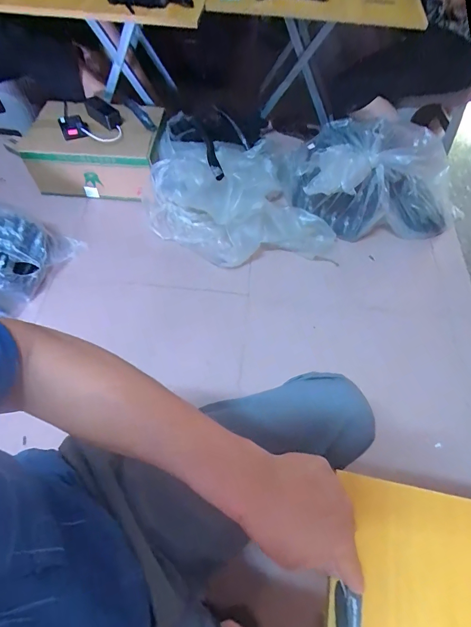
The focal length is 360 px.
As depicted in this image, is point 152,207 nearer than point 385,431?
No

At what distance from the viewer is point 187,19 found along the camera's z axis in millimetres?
957

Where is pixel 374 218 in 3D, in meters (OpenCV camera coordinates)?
(0.438, -0.298, 1.139)

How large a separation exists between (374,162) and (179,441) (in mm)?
1036

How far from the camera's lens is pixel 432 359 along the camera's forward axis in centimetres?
106.3

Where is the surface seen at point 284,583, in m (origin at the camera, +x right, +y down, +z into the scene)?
(0.097, 0.539, 0.719)

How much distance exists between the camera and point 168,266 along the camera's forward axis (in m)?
1.155

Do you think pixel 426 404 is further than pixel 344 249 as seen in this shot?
No

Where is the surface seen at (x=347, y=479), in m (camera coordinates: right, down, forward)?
(0.119, 0.177, 0.386)

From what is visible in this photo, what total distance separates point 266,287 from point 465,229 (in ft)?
2.379

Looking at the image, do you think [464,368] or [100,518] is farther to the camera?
[464,368]

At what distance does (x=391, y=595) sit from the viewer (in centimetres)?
34.4

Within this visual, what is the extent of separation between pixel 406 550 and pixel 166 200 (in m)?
1.126

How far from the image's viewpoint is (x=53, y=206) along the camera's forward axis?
1329 mm

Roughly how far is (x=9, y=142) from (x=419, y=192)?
1.562m

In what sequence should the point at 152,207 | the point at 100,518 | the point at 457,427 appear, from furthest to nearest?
the point at 152,207 > the point at 457,427 > the point at 100,518

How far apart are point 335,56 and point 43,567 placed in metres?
1.507

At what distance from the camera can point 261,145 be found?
114.8 cm

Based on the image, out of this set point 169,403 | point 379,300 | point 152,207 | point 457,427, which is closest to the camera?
point 169,403

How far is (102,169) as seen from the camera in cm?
116.7

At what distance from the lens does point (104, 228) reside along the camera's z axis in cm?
136.4

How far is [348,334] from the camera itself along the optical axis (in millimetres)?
1147

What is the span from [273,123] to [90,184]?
2.391 ft
